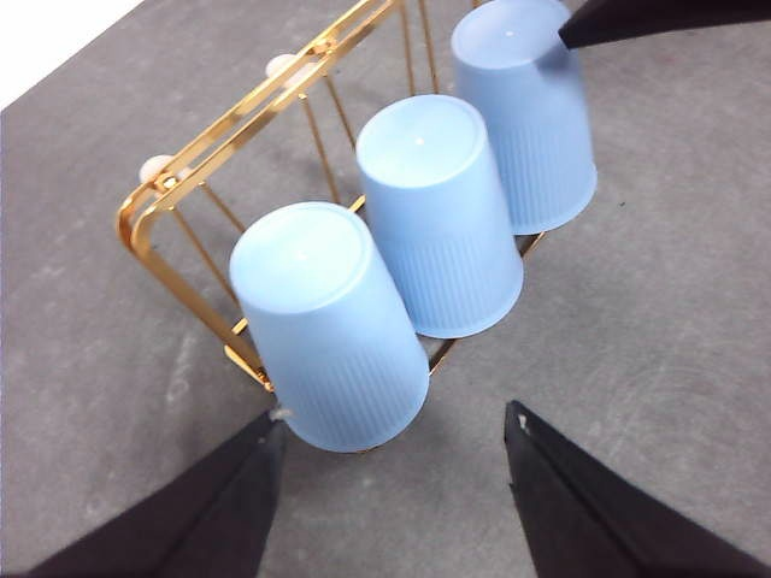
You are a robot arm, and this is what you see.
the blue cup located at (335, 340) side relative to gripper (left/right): left
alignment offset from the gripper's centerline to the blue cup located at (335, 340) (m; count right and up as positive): [-0.024, -0.021]
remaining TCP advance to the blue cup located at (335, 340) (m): 0.086
